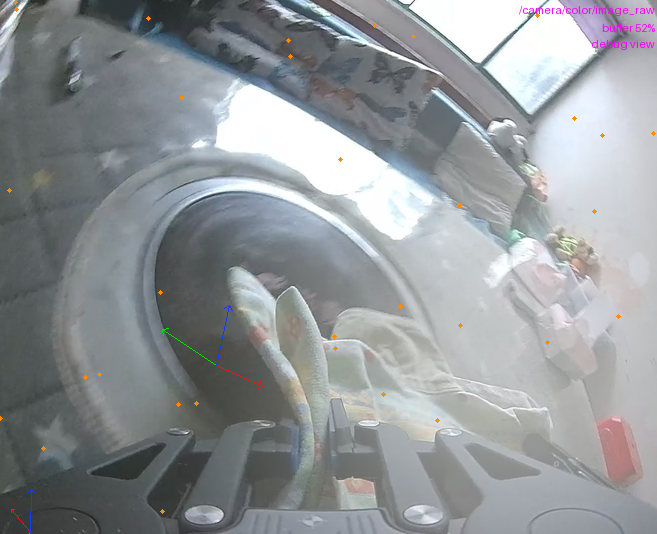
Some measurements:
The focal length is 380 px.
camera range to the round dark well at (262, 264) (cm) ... 27.2
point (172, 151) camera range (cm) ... 29.2
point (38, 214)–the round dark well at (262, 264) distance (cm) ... 16.2
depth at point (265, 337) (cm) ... 15.7
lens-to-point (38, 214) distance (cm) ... 18.1
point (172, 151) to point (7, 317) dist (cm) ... 19.9
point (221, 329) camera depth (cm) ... 21.8
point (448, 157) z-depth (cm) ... 201.7
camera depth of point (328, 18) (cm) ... 159.8
